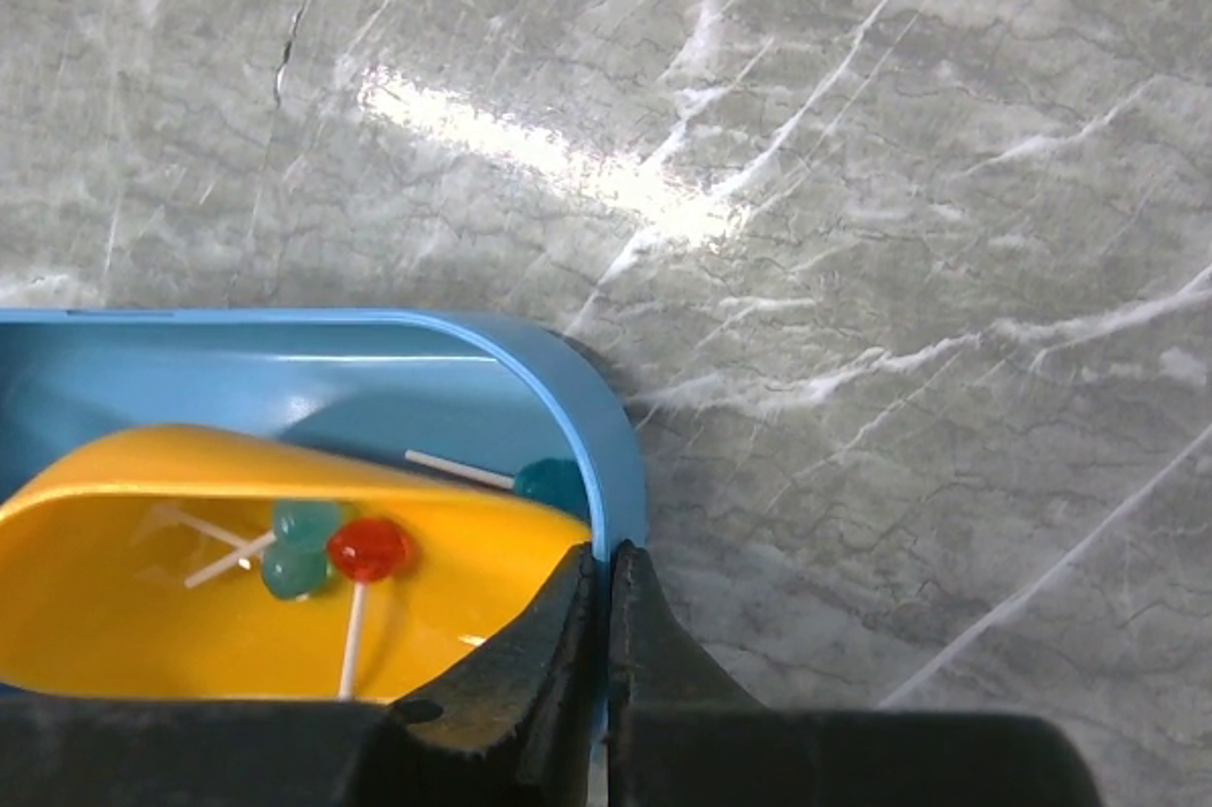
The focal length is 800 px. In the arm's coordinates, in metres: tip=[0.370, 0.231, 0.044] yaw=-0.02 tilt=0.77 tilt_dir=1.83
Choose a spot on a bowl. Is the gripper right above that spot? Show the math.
Bowl: at (155, 615)
Spot straight below the gripper: (646, 533)
Offset right in the image ≈ -0.106 m
Offset up in the image ≈ -0.018 m
Image right, in the arm's axes = (cos(yaw), sin(yaw)) = (cos(-0.02), sin(-0.02)) = (1.000, -0.020)
Image up, in the arm's axes = (-sin(yaw), cos(yaw)) = (0.020, 1.000)
Move = offset right × image right + offset up × image up = -0.106 × (1.000, -0.020) + (-0.018) × (0.020, 1.000) = (-0.106, -0.016) m
New position = tip + move = (0.370, 0.231) + (-0.106, -0.016) = (0.264, 0.215) m
Distance to move = √((-0.106)² + (-0.016)²) = 0.107 m
Lined up (within 0.02 m)? 0.107 ≥ 0.02, so no
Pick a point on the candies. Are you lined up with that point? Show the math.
Candies: at (333, 552)
Spot straight below the gripper: (646, 533)
Offset right in the image ≈ -0.068 m
Offset up in the image ≈ -0.004 m
Image right, in the arm's axes = (cos(yaw), sin(yaw)) = (cos(-0.02), sin(-0.02)) = (1.000, -0.020)
Image up, in the arm's axes = (-sin(yaw), cos(yaw)) = (0.020, 1.000)
Move = offset right × image right + offset up × image up = -0.068 × (1.000, -0.020) + (-0.004) × (0.020, 1.000) = (-0.068, -0.003) m
New position = tip + move = (0.370, 0.231) + (-0.068, -0.003) = (0.302, 0.228) m
Distance to move = √((-0.068)² + (-0.003)²) = 0.068 m
Lined up (within 0.02 m)? 0.068 ≥ 0.02, so no
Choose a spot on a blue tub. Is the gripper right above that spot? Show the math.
Blue tub: at (256, 382)
Spot straight below the gripper: (646, 533)
Offset right in the image ≈ -0.092 m
Offset up in the image ≈ 0.033 m
Image right, in the arm's axes = (cos(yaw), sin(yaw)) = (cos(-0.02), sin(-0.02)) = (1.000, -0.020)
Image up, in the arm's axes = (-sin(yaw), cos(yaw)) = (0.020, 1.000)
Move = offset right × image right + offset up × image up = -0.092 × (1.000, -0.020) + 0.033 × (0.020, 1.000) = (-0.091, 0.035) m
New position = tip + move = (0.370, 0.231) + (-0.091, 0.035) = (0.279, 0.266) m
Distance to move = √((-0.091)² + 0.035²) = 0.097 m
Lined up (within 0.02 m)? 0.097 ≥ 0.02, so no
